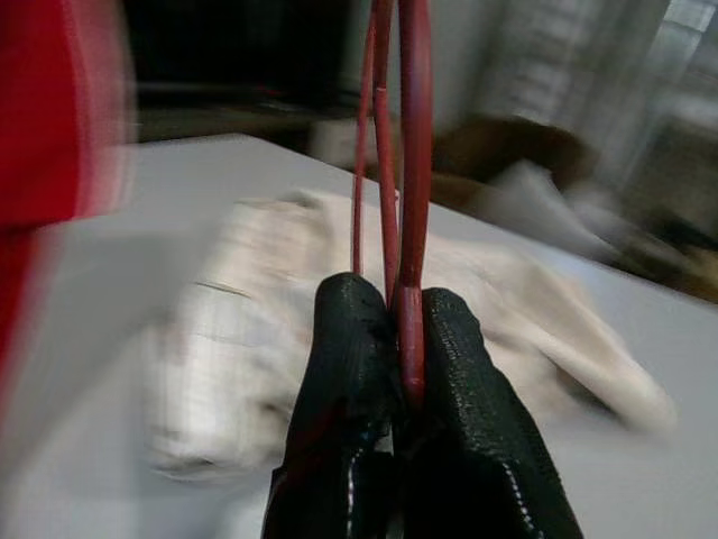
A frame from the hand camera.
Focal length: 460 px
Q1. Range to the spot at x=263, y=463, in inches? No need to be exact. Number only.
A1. 10

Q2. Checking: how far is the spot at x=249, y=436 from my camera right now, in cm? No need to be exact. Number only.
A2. 24

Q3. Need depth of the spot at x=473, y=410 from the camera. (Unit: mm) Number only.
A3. 61

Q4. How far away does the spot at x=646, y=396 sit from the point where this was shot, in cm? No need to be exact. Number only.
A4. 34

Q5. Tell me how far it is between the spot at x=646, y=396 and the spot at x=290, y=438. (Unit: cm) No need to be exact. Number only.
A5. 37

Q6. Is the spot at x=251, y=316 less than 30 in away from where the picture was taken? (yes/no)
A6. Yes

